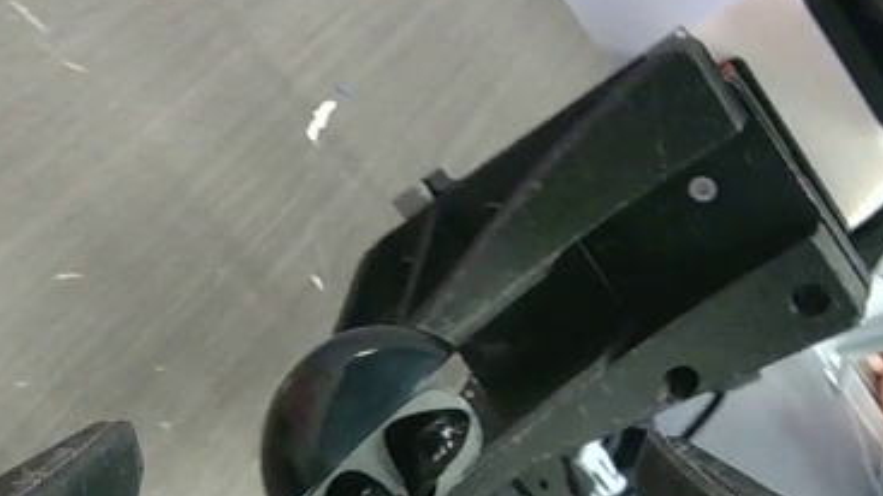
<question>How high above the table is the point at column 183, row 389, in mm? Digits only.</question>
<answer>0</answer>
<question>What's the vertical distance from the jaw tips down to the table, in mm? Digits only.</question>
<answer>230</answer>
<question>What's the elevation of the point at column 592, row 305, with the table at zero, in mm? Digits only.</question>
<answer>212</answer>
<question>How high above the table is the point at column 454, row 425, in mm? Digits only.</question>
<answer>215</answer>
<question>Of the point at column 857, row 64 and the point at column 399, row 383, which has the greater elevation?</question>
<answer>point at column 857, row 64</answer>
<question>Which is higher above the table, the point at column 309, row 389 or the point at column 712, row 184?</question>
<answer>point at column 712, row 184</answer>
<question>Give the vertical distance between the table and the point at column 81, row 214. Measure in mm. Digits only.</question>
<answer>0</answer>
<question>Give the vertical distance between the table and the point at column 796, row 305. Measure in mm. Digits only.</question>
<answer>255</answer>
